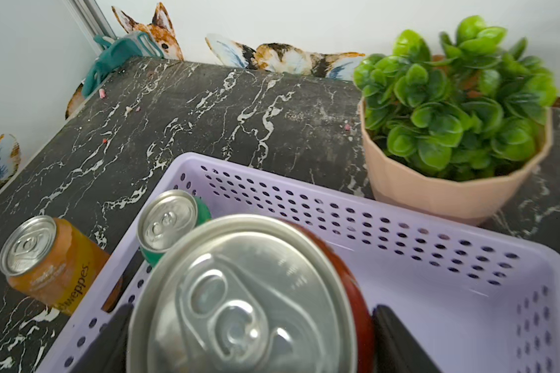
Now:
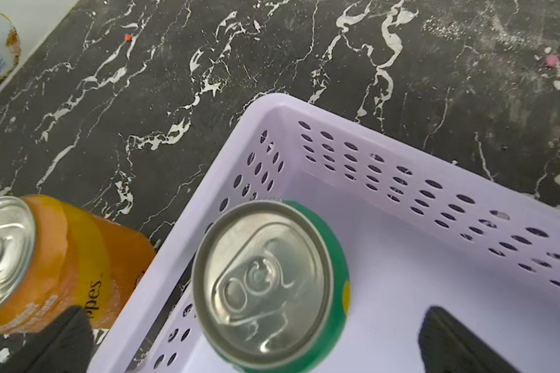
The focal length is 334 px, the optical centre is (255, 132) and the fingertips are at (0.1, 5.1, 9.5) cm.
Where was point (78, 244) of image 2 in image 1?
[77, 245]
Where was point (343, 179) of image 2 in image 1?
[235, 203]
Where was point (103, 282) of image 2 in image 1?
[89, 268]
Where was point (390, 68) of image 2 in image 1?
[266, 140]
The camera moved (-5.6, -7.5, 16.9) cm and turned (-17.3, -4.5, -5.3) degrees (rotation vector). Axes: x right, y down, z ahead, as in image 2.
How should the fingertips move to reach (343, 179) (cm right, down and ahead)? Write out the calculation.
Same point in image 1: (235, 203)
Lens distortion: small
With the camera's turn undone = (235, 203) rotated by (17.3, 4.5, 5.3) degrees = (260, 100)
Parallax in x = 260 - 343 = -83 px
Pixels from centre = 260 - 255 = 5 px
Depth = (focal length × move right - pixels from centre × move ahead) / parallax = (334 × (-5.6) - 5 × 16.9) / (-83) = (-1870.4 - 84.5) / (-83) = -1954.9 / (-83) = 23.6 cm
Right of the camera ≈ 6.2 cm
Down from the camera ≈ 3.1 cm
Offset = (right, down, depth) - fingertips = (6.2, 3.1, 23.6) - (0.1, 5.1, 9.5) = (6.1, -2.0, 14.1) cm
If I closed now, would that point be between the fingertips? no
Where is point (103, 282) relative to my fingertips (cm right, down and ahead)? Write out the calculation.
Same point in image 1: (89, 268)
Lens distortion: small
With the camera's turn undone = (89, 268) rotated by (17.3, 4.5, 5.3) degrees = (124, 145)
Parallax in y = 145 - 282 = -137 px
Pixels from centre = 145 - 132 = 13 px
Depth = (focal length × move down - pixels from centre × move ahead) / parallax = (334 × (-7.5) - 13 × 16.9) / (-137) = (-2505 - 219.7) / (-137) = -2724.7 / (-137) = 19.9 cm
Right of the camera ≈ -9.1 cm
Down from the camera ≈ 8.3 cm
Offset = (right, down, depth) - fingertips = (-9.1, 8.3, 19.9) - (0.1, 5.1, 9.5) = (-9.2, 3.2, 10.4) cm
If I closed now, would that point be between the fingertips? no
